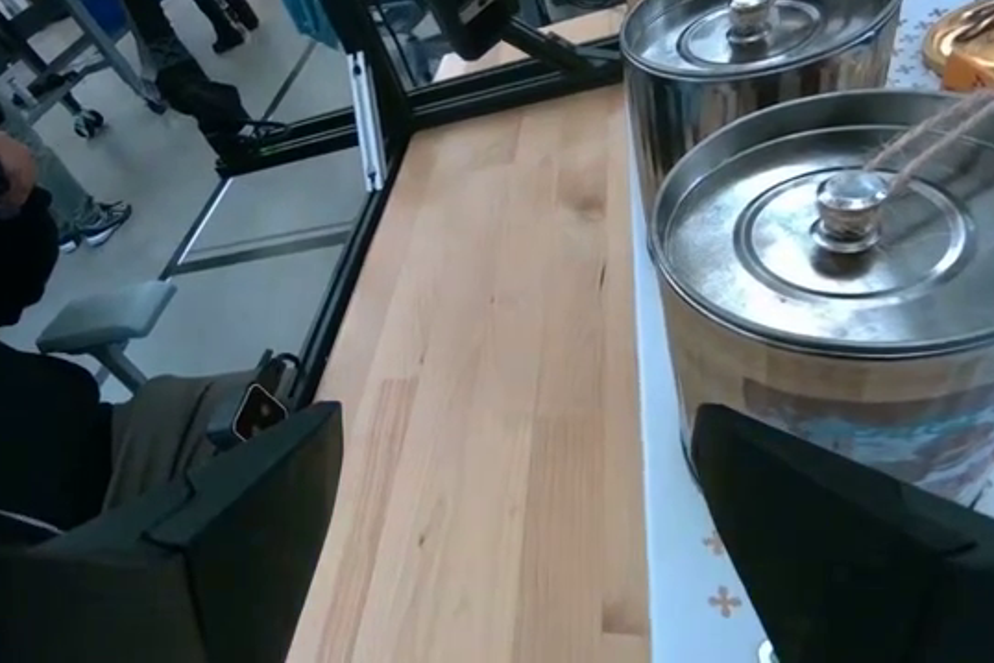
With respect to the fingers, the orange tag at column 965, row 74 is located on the right.
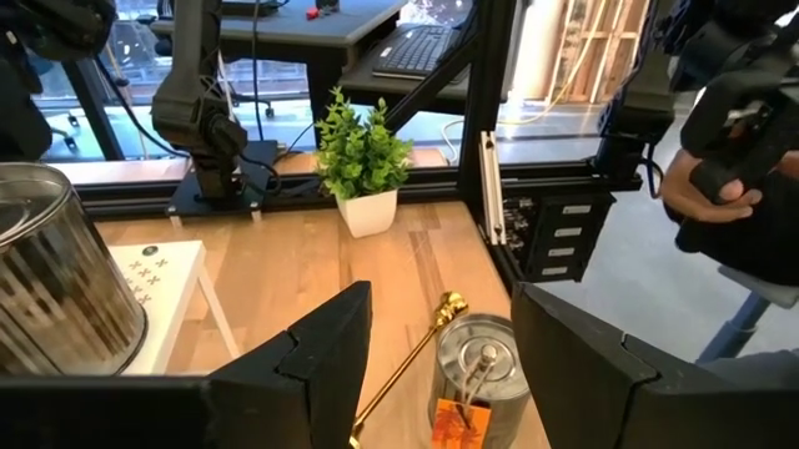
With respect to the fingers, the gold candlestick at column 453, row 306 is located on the right.
